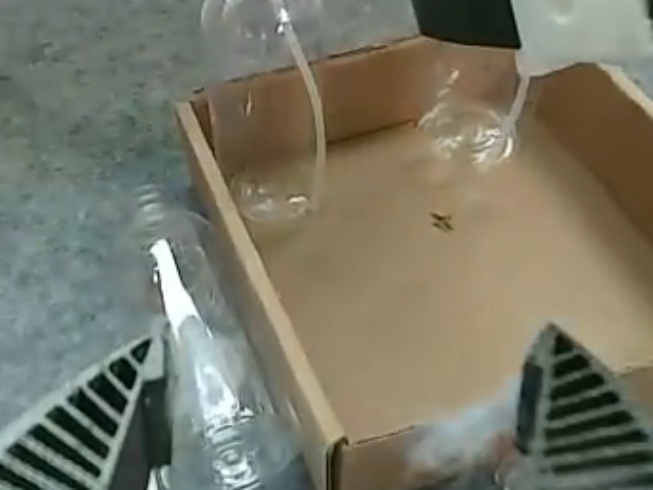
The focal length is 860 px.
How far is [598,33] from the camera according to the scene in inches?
7.25

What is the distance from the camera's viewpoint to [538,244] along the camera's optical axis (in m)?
0.32

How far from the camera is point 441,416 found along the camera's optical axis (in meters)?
0.23

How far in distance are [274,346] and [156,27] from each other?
219 mm

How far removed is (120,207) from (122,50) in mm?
105

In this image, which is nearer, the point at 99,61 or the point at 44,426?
the point at 44,426

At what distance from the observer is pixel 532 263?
31.5 cm

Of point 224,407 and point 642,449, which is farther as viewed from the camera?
point 224,407

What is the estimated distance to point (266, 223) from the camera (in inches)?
12.81

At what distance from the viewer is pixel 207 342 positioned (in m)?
0.29

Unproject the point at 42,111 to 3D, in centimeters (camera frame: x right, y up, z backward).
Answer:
(-12.6, 6.0, -36.8)

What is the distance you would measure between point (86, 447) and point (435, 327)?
0.20 meters

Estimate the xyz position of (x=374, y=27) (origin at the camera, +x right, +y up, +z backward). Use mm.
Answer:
(23, 102, -408)

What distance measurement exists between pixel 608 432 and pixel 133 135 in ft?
0.94

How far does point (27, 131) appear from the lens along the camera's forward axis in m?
0.36

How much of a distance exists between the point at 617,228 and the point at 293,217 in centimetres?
11.7

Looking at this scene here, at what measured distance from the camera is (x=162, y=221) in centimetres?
32.7

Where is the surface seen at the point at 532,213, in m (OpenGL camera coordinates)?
(0.076, 0.012, -0.331)

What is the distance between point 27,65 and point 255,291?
0.664 feet

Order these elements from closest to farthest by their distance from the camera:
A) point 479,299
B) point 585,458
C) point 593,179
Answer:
point 585,458 → point 479,299 → point 593,179

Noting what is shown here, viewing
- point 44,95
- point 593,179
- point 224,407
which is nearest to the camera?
point 224,407

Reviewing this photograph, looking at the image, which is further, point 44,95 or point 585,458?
point 44,95

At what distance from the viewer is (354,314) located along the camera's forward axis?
298 millimetres
